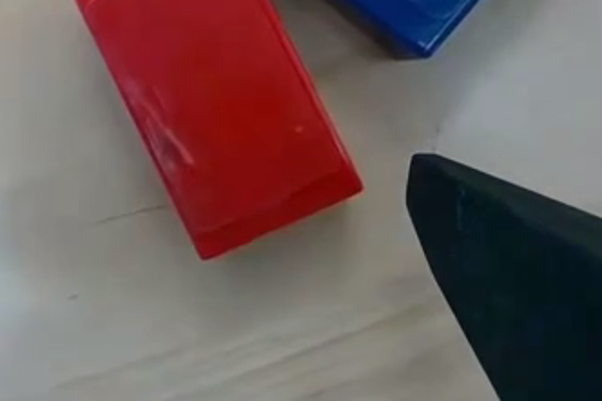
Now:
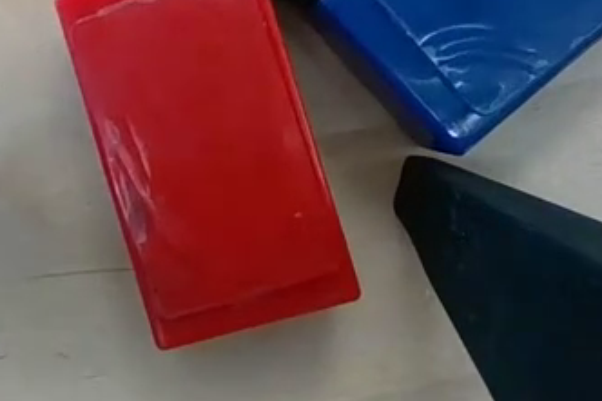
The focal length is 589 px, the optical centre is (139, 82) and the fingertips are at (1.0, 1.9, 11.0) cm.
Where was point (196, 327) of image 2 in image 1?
[229, 236]
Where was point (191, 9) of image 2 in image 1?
out of view
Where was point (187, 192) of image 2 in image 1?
[203, 125]
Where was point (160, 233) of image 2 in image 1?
[187, 163]
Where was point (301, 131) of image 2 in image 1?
[290, 59]
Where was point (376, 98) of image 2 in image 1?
[350, 23]
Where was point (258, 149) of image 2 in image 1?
[256, 80]
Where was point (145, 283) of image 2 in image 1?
[182, 208]
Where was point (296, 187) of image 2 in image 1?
[293, 106]
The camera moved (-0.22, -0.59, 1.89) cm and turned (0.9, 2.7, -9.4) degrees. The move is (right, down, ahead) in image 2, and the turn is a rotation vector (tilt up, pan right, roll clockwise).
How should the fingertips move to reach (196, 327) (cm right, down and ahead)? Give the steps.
Same point in image 1: (229, 236)
Lens distortion: small
With the camera's turn undone = (229, 236) rotated by (-0.9, -2.7, 9.4) degrees = (174, 255)
Shift in y = 255 - 327 = -72 px
Pixels from centre = 255 - 82 = 173 px
Depth = (focal length * move down - pixels from centre * move ahead) / shift = (589 * (-0.59) - 173 * 1.89) / (-72) = (-347.51 - 326.97) / (-72) = -674.48 / (-72) = 9.4 cm
Right of the camera = (x - centre x) * depth / focal length = (196 - 139) * 9.4 / 589 = 0.9 cm
Down from the camera = (y - centre y) * depth / focal length = (327 - 82) * 9.4 / 589 = 3.9 cm
Offset = (right, down, depth) - fingertips = (0.9, 3.9, 9.4) - (1.0, 1.9, 11.0) = (-0.1, 2.0, -1.6) cm
Would the fingertips close on that exact spot? maybe
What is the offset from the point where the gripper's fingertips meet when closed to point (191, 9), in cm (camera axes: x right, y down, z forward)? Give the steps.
Same point in image 1: out of view, so can't triangulate
Depth by eye ≈ 9.2 cm
Right of the camera = (x - centre x) * depth / focal length = (191 - 139) * 9.2 / 589 = 0.8 cm
Down from the camera = (y - centre y) * depth / focal length = (9 - 82) * 9.2 / 589 = -1.1 cm
Offset = (right, down, depth) - fingertips = (0.8, -1.1, 9.2) - (1.0, 1.9, 11.0) = (-0.2, -3.0, -1.8) cm
Would the fingertips close on that exact spot? no
